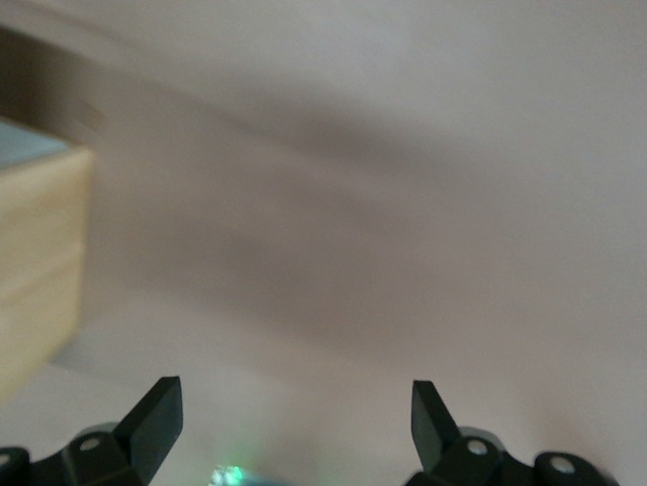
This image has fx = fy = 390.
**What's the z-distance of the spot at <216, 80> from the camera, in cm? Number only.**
37.0

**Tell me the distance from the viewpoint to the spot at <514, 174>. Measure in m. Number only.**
0.394

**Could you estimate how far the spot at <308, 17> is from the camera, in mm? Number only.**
344

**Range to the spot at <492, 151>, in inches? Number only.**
15.2

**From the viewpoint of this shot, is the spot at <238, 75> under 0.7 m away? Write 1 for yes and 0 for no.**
1

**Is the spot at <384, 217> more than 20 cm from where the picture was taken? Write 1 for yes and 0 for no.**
1

